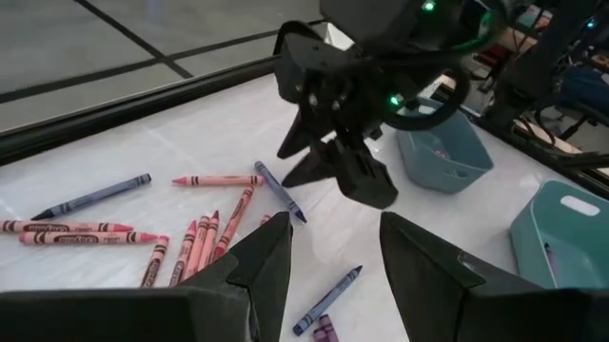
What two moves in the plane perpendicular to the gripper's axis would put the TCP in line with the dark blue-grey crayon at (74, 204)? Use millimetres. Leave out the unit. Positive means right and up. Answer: (-199, -53)
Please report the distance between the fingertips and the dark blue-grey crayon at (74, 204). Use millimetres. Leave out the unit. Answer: 242
